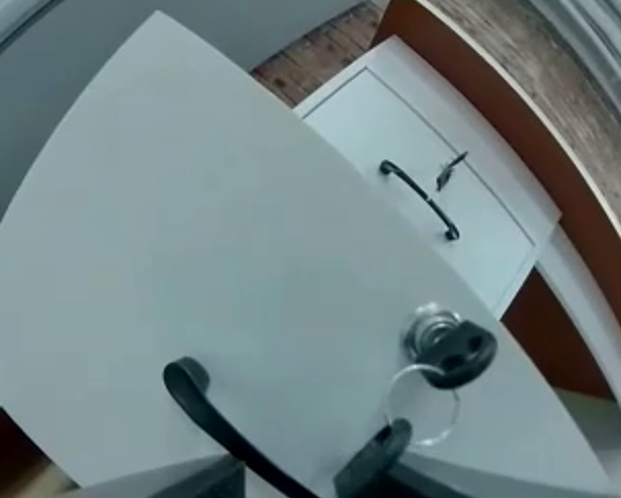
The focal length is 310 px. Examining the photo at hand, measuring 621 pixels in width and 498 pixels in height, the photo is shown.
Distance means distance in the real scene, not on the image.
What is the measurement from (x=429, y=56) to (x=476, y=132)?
11.1 cm

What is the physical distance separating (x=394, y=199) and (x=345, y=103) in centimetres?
11.9

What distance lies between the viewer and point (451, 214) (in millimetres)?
329

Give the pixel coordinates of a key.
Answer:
[367,468]

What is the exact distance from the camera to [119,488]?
5.6 centimetres

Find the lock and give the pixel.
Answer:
(449, 349)

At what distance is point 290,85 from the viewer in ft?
3.003

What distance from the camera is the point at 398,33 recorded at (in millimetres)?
360

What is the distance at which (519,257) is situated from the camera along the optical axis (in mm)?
338

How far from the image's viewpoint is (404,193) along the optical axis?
323 millimetres

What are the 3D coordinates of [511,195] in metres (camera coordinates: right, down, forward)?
(0.245, -0.071, 0.350)

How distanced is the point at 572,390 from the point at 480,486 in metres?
0.828

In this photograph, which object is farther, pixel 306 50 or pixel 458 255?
pixel 306 50

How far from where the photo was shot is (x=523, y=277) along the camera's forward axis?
1.100 ft

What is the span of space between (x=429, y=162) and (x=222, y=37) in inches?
22.36

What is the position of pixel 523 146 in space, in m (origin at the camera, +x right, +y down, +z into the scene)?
(0.266, -0.135, 0.348)

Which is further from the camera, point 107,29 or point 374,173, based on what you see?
point 107,29

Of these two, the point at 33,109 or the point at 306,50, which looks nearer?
the point at 33,109

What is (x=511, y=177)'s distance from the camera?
1.163 feet
